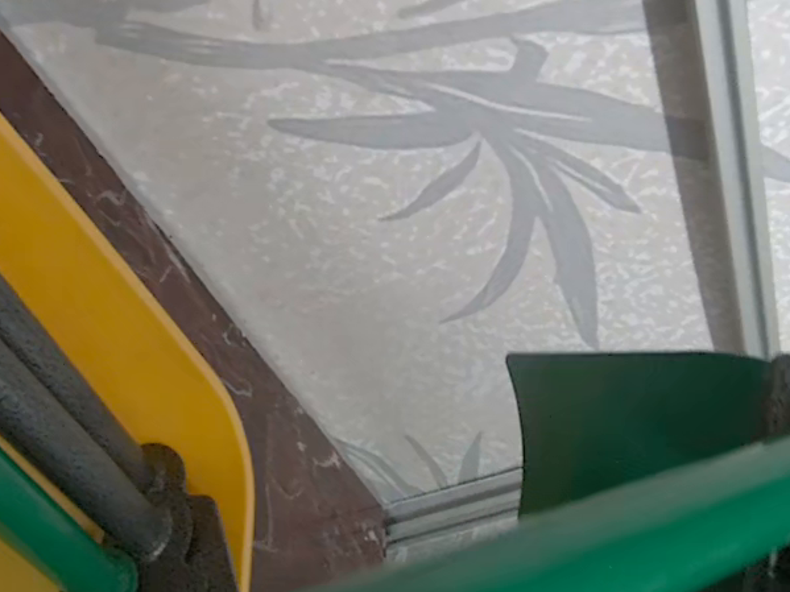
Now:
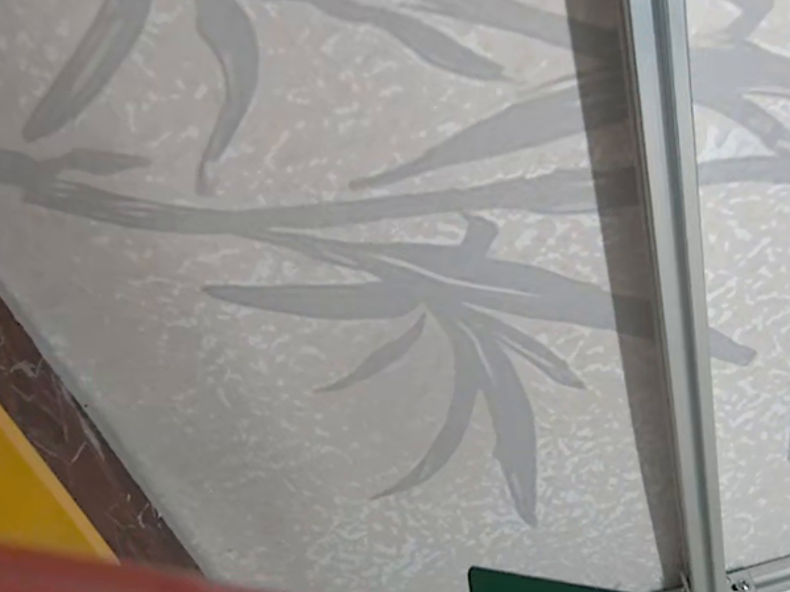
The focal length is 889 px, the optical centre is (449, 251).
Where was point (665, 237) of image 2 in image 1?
[713, 52]
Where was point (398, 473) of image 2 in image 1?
[464, 298]
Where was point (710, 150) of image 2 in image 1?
out of view
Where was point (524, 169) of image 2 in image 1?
out of view
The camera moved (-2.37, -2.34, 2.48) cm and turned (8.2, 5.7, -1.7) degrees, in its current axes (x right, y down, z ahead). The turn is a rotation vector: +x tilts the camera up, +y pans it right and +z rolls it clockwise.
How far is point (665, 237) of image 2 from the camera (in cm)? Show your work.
Match in image 1: (713, 52)
Lens distortion: small, but non-square pixels can throw off triangulation
Depth ≈ 54.7 cm
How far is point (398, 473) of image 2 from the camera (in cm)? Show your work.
Match in image 1: (464, 298)
Lens distortion: small, but non-square pixels can throw off triangulation
Depth ≈ 69.7 cm
